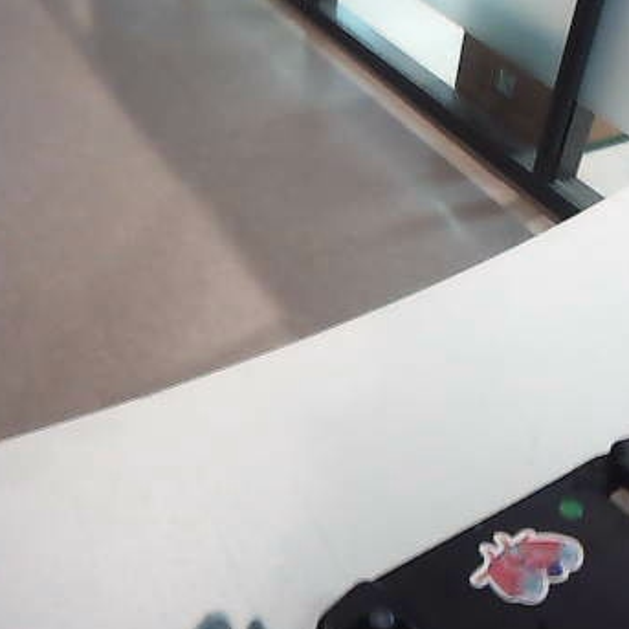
<question>width of the glossy sticker? In centimeters, please. Digits only.</question>
<answer>3.6</answer>
